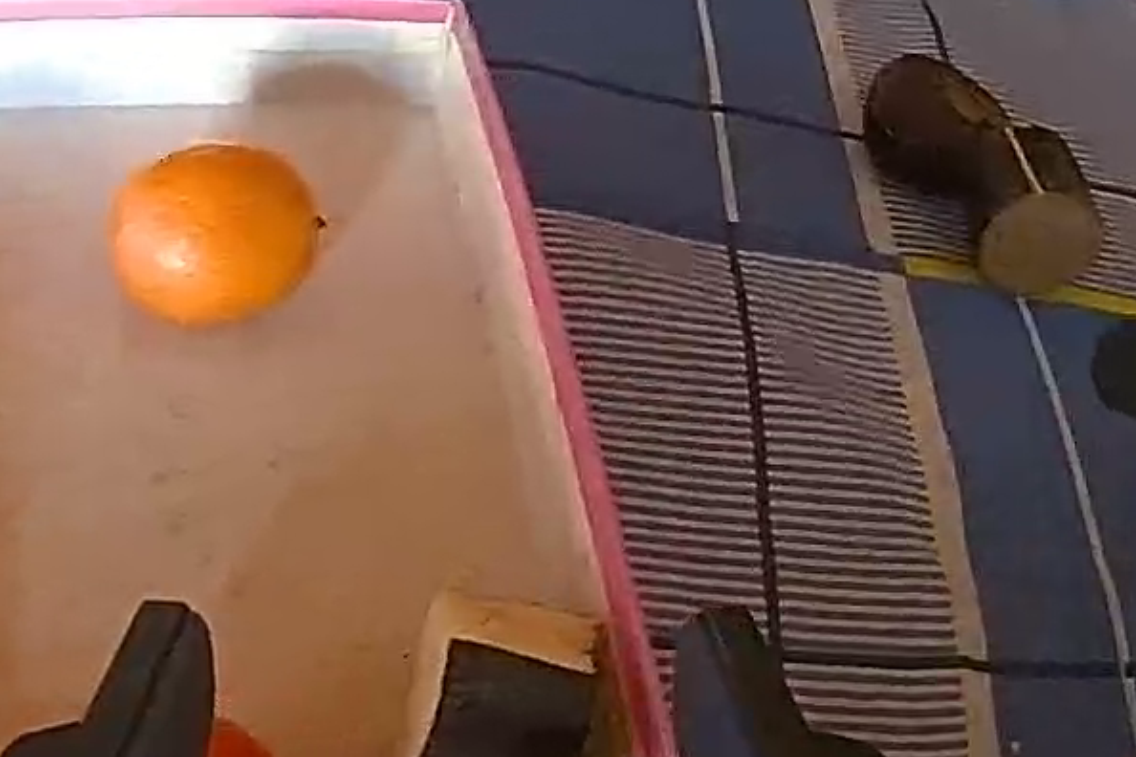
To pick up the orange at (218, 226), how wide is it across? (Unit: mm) 39 millimetres
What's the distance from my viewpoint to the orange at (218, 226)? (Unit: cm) 20.9 centimetres
